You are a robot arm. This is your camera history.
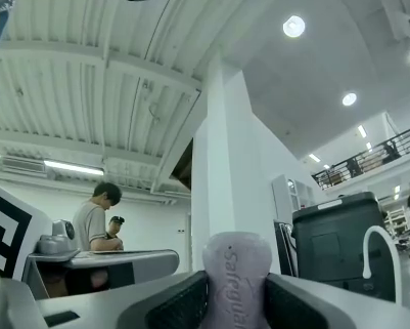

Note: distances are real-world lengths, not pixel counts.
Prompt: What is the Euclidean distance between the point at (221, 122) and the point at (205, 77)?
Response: 1.051 metres

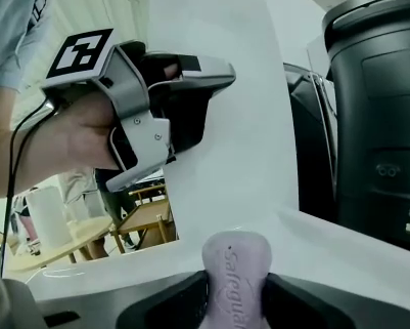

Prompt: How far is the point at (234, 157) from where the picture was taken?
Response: 0.326 metres

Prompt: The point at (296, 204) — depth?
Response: 0.333 metres

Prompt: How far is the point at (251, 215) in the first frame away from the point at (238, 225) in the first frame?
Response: 0.115 metres

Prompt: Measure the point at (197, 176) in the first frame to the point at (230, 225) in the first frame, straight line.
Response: 1.175 metres

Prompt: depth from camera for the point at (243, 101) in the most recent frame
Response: 0.335 metres

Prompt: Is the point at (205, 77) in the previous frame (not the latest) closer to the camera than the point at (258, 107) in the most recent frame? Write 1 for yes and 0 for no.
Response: 0

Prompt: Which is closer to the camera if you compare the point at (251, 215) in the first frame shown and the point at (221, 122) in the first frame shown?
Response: the point at (251, 215) in the first frame shown

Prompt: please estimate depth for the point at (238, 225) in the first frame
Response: 0.752 metres

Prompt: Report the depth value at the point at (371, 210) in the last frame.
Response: 0.205 metres

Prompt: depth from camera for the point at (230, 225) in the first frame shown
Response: 0.771 metres

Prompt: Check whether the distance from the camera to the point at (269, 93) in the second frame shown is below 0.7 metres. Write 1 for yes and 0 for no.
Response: 1

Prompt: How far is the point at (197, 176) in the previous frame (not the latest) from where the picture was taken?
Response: 1.912 metres

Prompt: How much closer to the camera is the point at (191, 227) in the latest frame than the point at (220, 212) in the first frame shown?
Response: 0.578 metres

